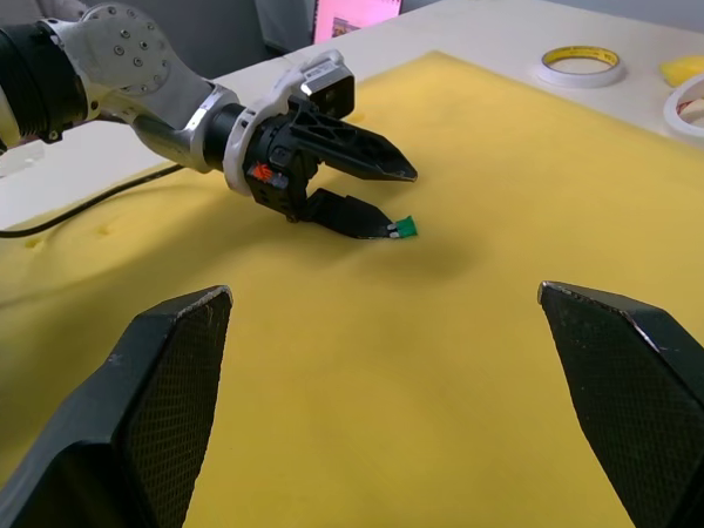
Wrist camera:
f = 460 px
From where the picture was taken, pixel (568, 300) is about 9.4 centimetres away.
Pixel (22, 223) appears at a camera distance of 38.7 centimetres.
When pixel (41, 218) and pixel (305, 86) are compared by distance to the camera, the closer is pixel (305, 86).
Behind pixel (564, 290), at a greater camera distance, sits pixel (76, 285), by 22.6 centimetres.
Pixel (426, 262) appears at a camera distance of 29.8 centimetres.
